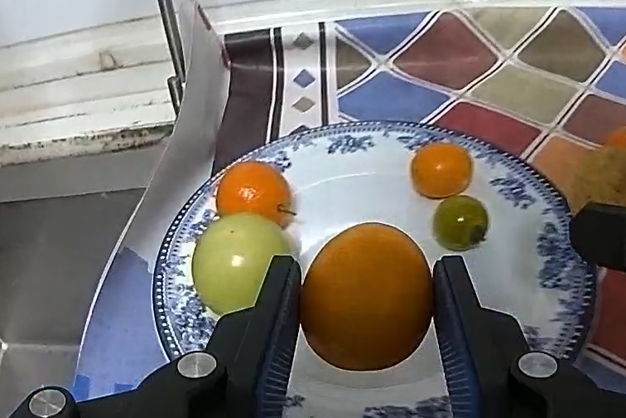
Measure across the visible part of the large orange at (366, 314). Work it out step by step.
Physical span ≈ 3.5 cm
Edges: (366, 222), (366, 370)
Apparent span = 370 − 222 = 148 px
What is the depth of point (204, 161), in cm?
32.3
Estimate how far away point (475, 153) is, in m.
0.31
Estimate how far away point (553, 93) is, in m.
0.39
